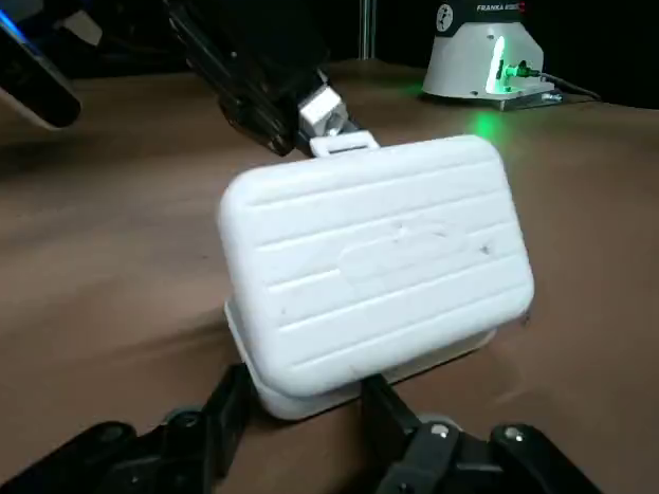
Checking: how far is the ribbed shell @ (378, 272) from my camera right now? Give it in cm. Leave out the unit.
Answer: 13.0
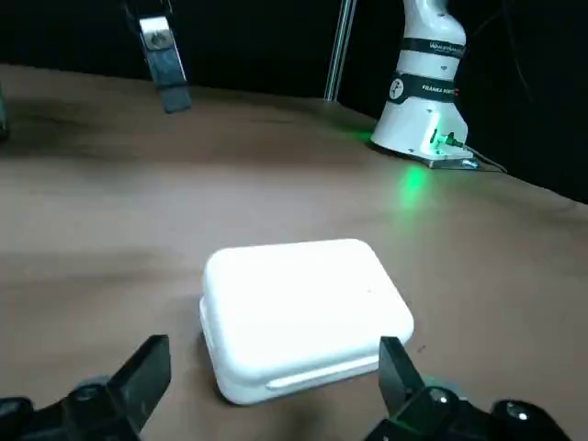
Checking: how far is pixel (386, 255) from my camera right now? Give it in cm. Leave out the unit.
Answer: 33.3
